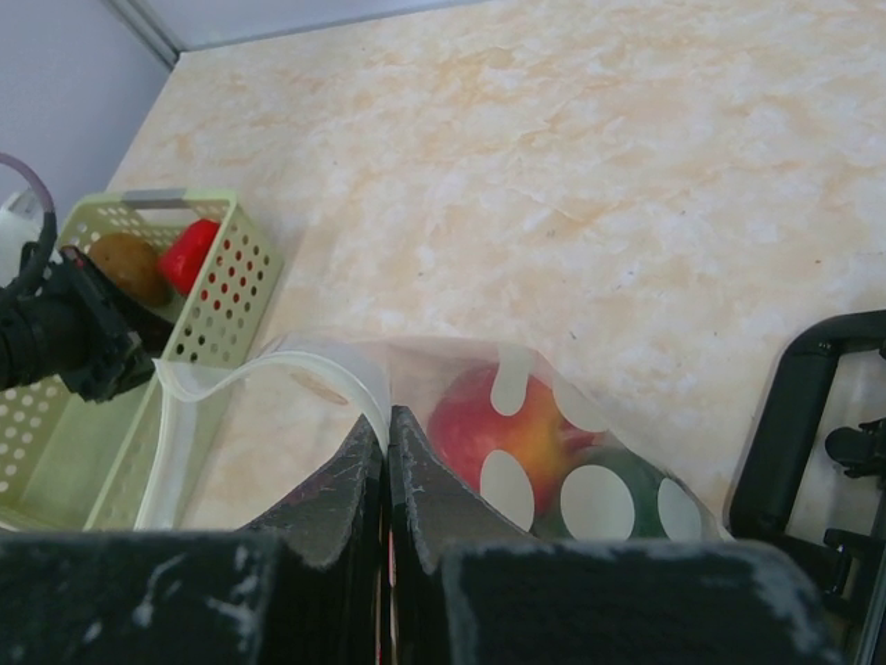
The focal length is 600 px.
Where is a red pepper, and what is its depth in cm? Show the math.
Pixel: (182, 262)
Edges: (172, 283), (200, 219)
Apparent size = √((200 - 172)² + (283 - 219)²) = 70 px
Physical size ≈ 5.6 cm
Depth = focal length · physical size / apparent size = 600 · 5.6 / 70 = 48.0 cm
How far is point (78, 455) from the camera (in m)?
0.53
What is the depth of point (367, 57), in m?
0.61
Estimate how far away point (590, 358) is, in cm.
37.8
